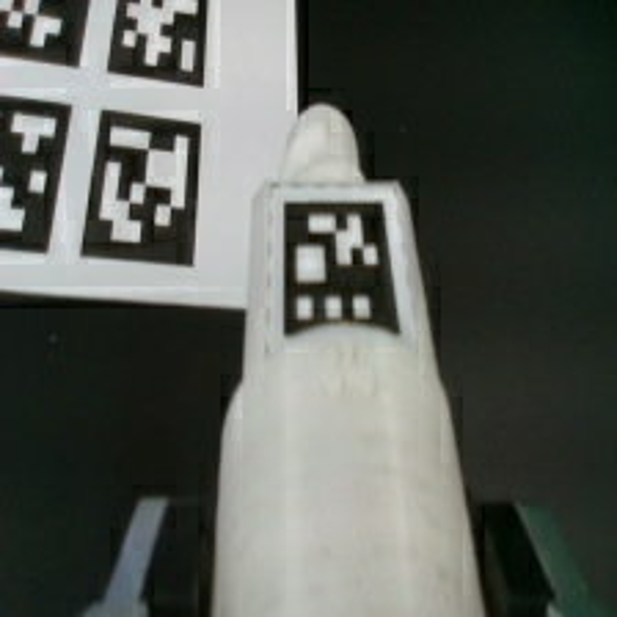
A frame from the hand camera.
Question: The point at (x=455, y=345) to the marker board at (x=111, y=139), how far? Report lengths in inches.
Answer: 6.6 inches

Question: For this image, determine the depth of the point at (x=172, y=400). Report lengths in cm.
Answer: 17.3 centimetres

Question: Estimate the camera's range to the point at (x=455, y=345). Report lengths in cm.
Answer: 20.4 centimetres

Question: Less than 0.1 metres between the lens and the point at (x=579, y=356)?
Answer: no

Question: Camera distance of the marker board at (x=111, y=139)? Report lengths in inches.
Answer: 7.9 inches

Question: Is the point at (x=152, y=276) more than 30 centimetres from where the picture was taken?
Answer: no

